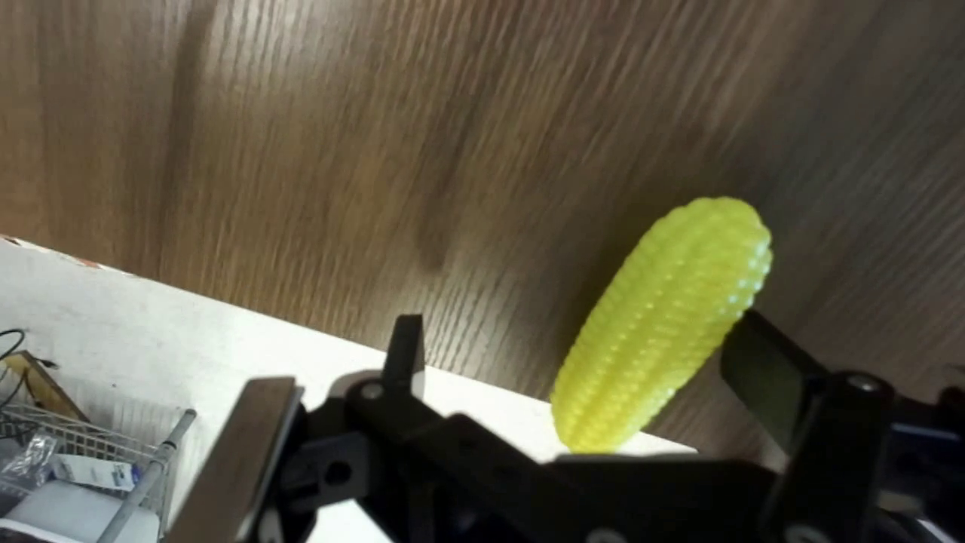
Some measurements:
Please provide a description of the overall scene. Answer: A black gripper is positioned around a yellow corn cob over a brown wood-grain surface. Beyond the edge of that surface is a pale area, with a wire basket holding assorted items at the lower left.
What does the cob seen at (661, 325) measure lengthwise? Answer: Approximately 8.7 centimeters
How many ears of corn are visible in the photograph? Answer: One.
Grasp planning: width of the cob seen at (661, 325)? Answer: Approximately 3.4 centimeters
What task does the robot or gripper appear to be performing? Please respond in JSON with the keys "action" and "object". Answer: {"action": "grasping or releasing", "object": "yellow corn cob"}
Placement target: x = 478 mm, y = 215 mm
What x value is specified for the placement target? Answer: 478 mm
